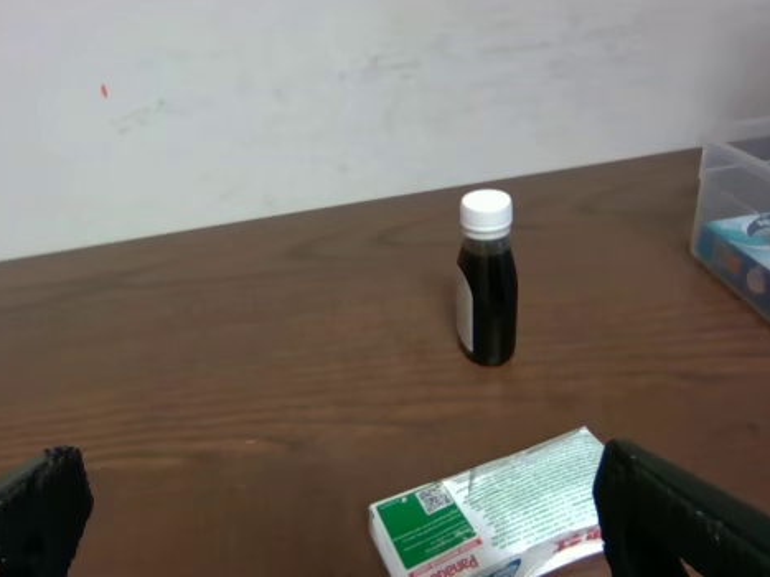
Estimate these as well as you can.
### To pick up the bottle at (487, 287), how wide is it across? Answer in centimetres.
3.5 cm

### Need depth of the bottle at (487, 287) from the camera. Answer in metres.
0.329 m

